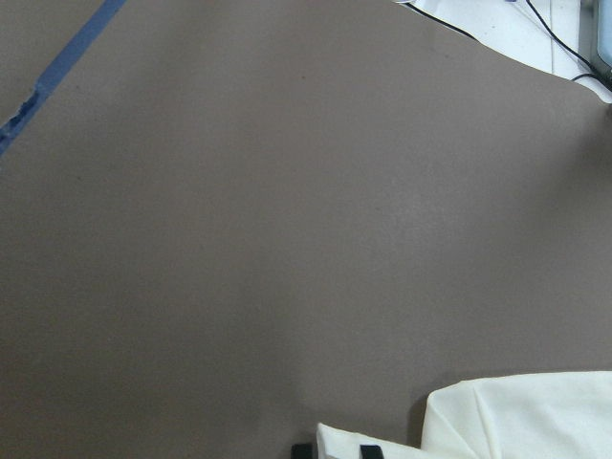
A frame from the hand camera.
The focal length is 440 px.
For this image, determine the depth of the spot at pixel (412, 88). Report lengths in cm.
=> 31.1
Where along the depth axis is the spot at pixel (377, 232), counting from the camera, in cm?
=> 25.0
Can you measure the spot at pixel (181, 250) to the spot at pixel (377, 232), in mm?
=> 107
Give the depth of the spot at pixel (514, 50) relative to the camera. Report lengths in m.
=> 0.562
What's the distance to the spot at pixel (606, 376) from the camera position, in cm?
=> 25.2
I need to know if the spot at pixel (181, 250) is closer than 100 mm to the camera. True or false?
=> False
